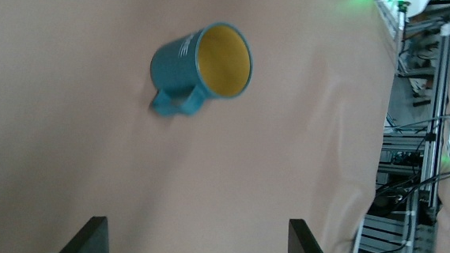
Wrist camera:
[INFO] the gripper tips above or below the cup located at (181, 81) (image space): below
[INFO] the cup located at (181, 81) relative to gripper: left: 3 cm; up: 8 cm; forward: 16 cm
